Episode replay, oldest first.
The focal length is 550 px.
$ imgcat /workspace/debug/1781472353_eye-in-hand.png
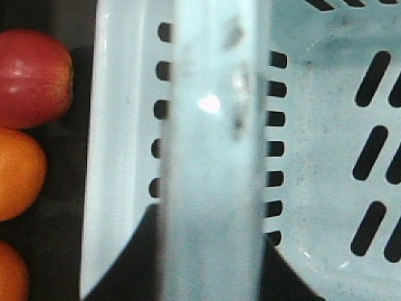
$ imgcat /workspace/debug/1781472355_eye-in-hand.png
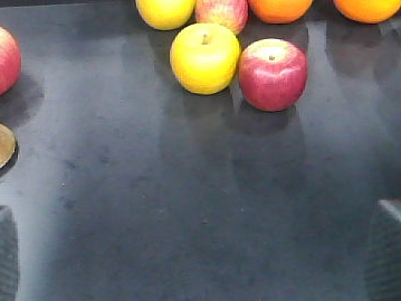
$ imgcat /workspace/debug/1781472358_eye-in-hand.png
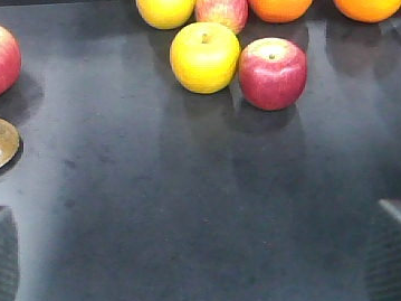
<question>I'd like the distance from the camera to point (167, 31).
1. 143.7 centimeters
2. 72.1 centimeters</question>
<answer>2.</answer>
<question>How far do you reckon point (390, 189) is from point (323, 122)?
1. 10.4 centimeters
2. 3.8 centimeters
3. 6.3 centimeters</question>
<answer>1.</answer>
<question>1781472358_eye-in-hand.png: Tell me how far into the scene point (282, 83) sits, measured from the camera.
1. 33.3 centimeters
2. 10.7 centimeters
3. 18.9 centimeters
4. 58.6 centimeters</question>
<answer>4.</answer>
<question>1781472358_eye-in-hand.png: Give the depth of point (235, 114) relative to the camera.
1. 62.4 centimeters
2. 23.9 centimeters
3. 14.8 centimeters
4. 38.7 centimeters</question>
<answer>1.</answer>
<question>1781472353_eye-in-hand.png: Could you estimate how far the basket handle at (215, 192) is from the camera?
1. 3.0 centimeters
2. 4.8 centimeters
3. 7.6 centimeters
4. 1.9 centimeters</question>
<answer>3.</answer>
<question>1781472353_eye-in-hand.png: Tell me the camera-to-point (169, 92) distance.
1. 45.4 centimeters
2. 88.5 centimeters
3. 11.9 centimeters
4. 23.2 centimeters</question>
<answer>4.</answer>
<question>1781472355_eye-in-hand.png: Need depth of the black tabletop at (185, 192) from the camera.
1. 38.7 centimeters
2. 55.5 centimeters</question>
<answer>2.</answer>
